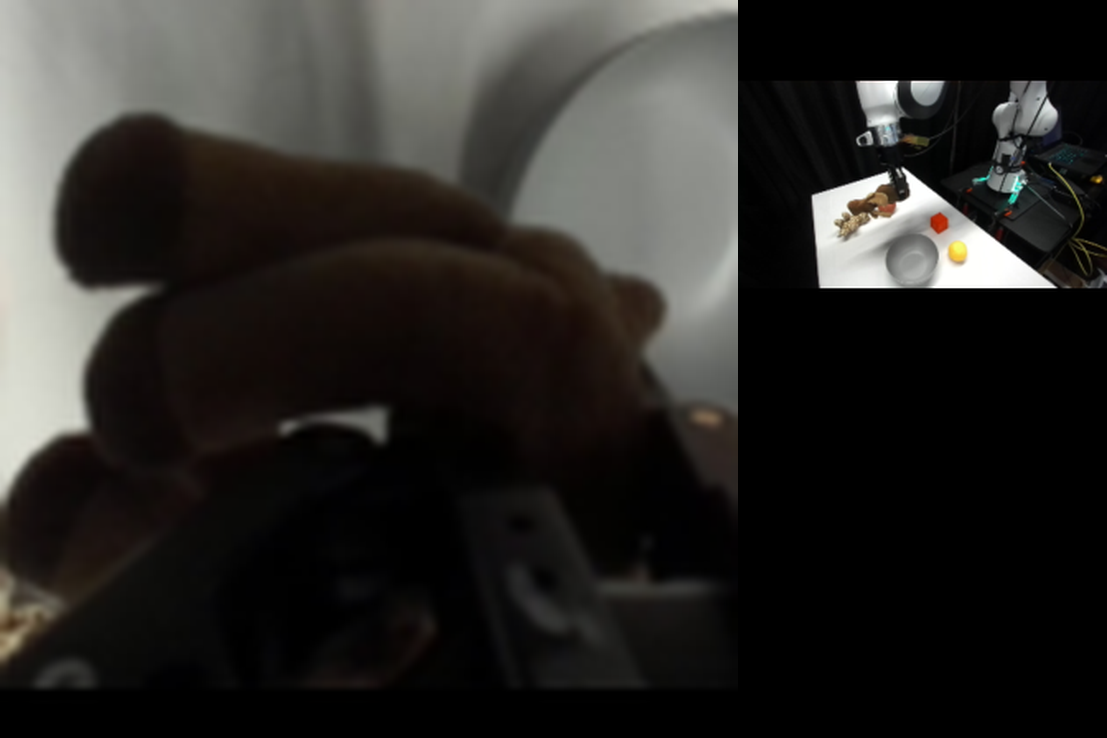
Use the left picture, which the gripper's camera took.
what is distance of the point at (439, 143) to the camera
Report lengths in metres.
0.349 metres
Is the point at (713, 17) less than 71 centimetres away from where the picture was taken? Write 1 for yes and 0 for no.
1
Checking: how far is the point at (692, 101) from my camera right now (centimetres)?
34.8 centimetres
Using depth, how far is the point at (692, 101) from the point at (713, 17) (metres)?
0.065 metres
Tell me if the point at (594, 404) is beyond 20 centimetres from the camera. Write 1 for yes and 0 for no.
0
